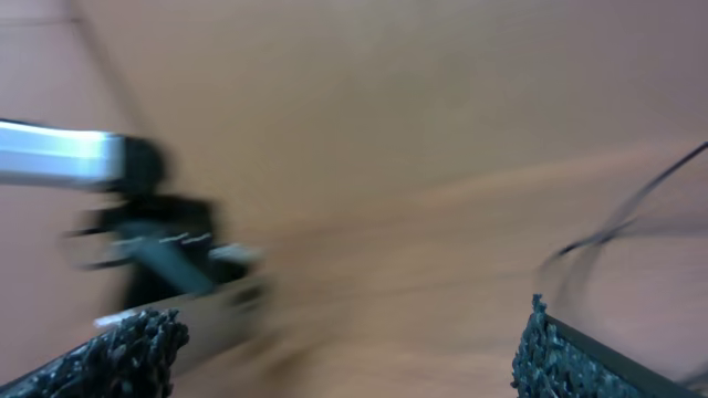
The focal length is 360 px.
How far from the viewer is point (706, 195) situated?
1.173 feet

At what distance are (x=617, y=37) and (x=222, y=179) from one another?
86.3 cm

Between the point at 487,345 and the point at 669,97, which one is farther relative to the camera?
the point at 669,97

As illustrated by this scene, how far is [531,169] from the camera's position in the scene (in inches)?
21.84

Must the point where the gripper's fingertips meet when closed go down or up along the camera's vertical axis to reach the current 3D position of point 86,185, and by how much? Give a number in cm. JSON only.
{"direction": "up", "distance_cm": 4.7}

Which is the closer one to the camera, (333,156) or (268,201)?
(333,156)

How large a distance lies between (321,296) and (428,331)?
180 millimetres

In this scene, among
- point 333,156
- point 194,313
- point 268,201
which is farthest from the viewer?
point 268,201

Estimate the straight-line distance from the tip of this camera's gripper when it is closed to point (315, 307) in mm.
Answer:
396

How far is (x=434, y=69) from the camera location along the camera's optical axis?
1.905ft

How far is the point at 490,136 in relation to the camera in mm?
591

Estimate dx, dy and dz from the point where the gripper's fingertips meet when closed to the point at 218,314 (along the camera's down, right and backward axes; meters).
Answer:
(0.070, -0.118, -0.225)

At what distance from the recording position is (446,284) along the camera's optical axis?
15.99 inches

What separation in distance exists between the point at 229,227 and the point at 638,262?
88.6 cm

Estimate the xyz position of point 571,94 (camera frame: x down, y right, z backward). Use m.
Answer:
(-0.148, 0.317, -0.512)

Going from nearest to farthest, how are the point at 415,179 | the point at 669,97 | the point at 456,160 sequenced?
the point at 669,97 → the point at 456,160 → the point at 415,179

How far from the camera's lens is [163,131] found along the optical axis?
3.193ft

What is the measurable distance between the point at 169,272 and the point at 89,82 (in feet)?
2.985

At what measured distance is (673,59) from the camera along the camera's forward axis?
1.465ft

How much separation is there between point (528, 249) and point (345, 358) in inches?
9.15

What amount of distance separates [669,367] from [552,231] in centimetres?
18.7

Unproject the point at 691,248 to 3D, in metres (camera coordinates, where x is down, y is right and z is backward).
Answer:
(0.044, 0.298, -0.311)

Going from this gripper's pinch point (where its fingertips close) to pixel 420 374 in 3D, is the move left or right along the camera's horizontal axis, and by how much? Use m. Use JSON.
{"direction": "right", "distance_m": 0.062}

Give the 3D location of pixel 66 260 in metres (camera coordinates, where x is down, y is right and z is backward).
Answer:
(0.149, -0.672, -0.840)

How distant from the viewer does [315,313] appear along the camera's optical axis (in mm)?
462

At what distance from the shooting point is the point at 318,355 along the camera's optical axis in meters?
0.391

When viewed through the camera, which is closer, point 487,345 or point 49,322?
point 487,345
